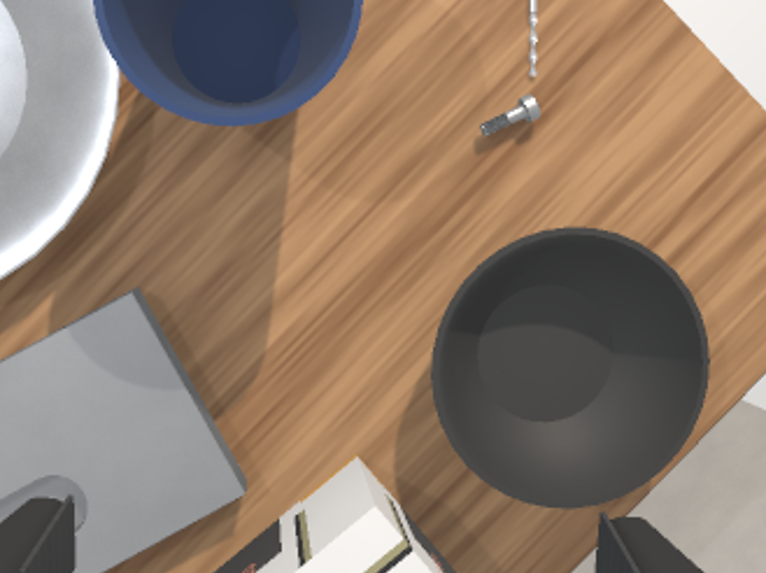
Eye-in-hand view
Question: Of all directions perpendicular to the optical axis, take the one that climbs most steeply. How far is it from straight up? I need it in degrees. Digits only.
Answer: 80

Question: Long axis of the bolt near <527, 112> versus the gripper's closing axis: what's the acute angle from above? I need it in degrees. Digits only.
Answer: 27

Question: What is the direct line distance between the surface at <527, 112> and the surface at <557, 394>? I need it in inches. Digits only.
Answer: 5.0

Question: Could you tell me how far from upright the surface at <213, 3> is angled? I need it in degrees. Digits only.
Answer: 90

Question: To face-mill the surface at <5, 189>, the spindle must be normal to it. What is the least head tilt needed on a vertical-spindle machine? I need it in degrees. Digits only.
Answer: 24

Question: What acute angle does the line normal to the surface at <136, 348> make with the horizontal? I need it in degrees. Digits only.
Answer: 90

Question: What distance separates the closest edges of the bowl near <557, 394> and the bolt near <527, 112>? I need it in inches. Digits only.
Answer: 2.0

